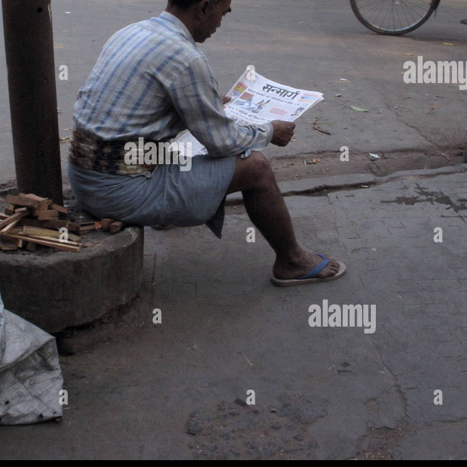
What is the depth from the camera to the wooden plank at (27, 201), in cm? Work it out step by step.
Opposite edges: (5, 197), (48, 201)
Real size across the line of sight ≈ 16.8 cm
Size in the image = √((48 - 5)² + (201 - 197)²) = 43 px
Focal length ≈ 710 px
Depth = focal length · real size / size in the image = 710 · 16.8 / 43 = 277.4 cm
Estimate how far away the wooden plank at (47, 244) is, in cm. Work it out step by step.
Opposite edges: (19, 239), (80, 247)
Real size across the line of sight ≈ 23.8 cm
Size in the image = √((80 - 19)² + (247 - 239)²) = 62 px
Depth = focal length · real size / size in the image = 710 · 23.8 / 62 = 272.5 cm
